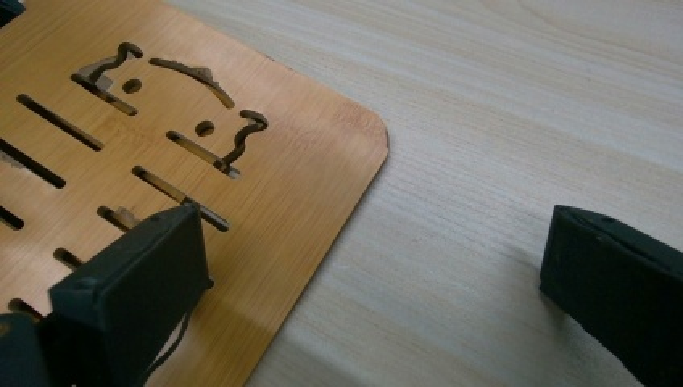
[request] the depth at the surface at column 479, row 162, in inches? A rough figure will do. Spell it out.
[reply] Five inches.
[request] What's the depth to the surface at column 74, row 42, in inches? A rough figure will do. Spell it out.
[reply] Four inches.
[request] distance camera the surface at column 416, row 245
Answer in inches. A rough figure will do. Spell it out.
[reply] Four inches.
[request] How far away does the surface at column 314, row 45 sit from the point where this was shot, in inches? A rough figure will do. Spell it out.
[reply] Six inches.
